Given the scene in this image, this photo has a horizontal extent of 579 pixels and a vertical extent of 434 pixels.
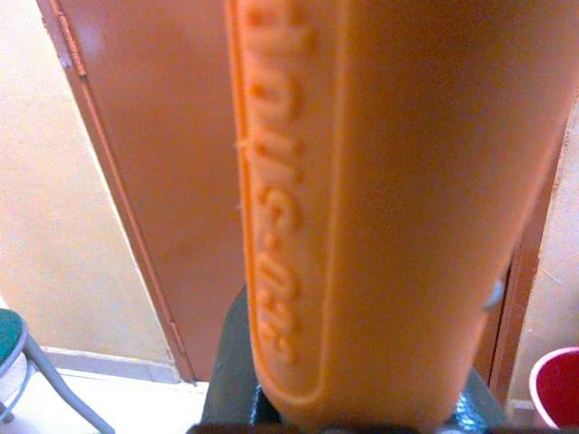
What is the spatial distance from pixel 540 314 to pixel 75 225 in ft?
3.31

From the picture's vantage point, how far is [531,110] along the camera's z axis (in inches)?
1.74

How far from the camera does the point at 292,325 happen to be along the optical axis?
61 millimetres

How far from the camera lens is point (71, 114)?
0.72 m

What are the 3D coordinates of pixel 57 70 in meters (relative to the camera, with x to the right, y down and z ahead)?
(-0.442, -0.277, 0.683)

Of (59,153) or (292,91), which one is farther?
(59,153)

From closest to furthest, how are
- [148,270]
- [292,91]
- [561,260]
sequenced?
1. [292,91]
2. [561,260]
3. [148,270]

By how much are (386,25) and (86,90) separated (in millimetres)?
790

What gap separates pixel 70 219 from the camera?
2.753 feet

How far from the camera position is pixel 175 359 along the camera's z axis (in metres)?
0.99

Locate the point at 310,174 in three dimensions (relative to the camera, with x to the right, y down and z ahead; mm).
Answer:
(2, -6, 50)

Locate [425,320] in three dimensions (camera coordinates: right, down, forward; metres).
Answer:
(0.019, 0.015, 0.054)

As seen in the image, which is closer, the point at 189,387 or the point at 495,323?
the point at 495,323

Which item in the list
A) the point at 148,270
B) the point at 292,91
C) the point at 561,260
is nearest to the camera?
the point at 292,91

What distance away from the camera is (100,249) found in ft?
2.84

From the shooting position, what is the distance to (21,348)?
2.360 feet

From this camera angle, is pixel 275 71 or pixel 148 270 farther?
pixel 148 270

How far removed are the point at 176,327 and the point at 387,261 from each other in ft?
3.23

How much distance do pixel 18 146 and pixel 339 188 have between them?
37.18 inches

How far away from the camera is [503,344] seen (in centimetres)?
74.7

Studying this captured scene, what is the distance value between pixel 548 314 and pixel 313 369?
0.84 meters

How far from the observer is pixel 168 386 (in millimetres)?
1021

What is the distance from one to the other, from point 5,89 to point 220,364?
894 mm
